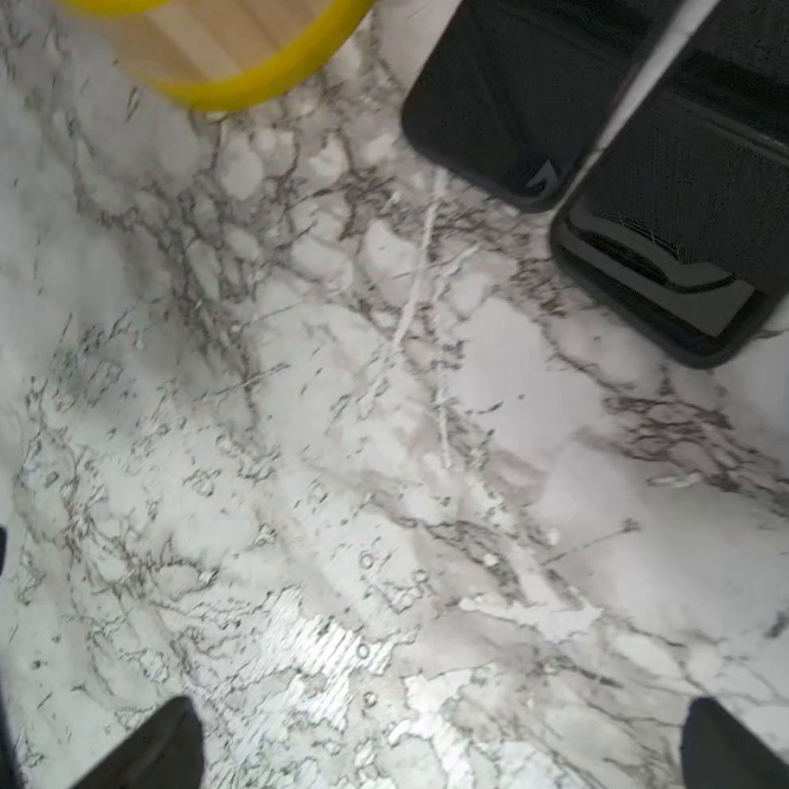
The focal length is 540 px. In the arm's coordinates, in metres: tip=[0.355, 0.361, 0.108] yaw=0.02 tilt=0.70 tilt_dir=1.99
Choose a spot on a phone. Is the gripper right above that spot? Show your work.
Phone: pixel (549, 37)
Spot straight below the gripper: (524, 629)
Error right in the image ≈ 0.018 m
Error up in the image ≈ 0.196 m
Image right, in the arm's axes = (cos(yaw), sin(yaw)) = (cos(0.02), sin(0.02)) = (1.000, 0.020)
Image up, in the arm's axes = (-sin(yaw), cos(yaw)) = (-0.020, 1.000)
Move = error right × image right + error up × image up = 0.018 × (1.000, 0.020) + 0.196 × (-0.020, 1.000) = (0.014, 0.196) m
New position = tip + move = (0.355, 0.361) + (0.014, 0.196) = (0.369, 0.557) m
Distance to move = √(0.014² + 0.196²) = 0.196 m
Lined up (within 0.02 m)? 0.196 ≥ 0.02, so no
